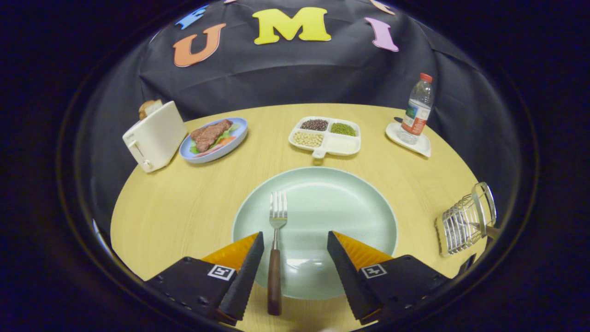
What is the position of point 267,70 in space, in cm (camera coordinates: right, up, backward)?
(-14.6, 52.2, -51.8)

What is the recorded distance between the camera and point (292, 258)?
147 mm

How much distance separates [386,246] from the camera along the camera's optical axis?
5.30 inches

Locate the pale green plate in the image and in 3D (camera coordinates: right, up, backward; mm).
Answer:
(341, 207), at (60, -62, -198)

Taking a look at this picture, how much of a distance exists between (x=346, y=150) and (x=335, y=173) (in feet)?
0.319

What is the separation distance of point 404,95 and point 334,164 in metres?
0.829

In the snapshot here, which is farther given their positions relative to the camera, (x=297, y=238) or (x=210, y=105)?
(x=210, y=105)

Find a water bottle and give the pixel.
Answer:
[416, 110]

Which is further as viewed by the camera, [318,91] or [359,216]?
[318,91]

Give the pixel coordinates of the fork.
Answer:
[275, 249]

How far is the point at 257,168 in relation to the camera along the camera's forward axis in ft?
0.897

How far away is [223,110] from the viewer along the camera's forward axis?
62.3cm

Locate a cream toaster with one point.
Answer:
[154, 136]

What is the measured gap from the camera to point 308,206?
0.671 ft

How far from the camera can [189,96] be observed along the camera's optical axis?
1.621 ft

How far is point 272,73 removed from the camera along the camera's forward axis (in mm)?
534

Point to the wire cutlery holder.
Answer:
(463, 223)

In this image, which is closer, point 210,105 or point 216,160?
point 216,160

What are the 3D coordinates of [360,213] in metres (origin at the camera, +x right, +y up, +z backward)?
(0.086, -0.070, -0.187)

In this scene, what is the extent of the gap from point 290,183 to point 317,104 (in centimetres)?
47.8

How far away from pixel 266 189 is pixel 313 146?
150 mm

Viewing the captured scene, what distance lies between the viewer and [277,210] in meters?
0.198

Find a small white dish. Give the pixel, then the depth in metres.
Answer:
(421, 145), 0.315 metres
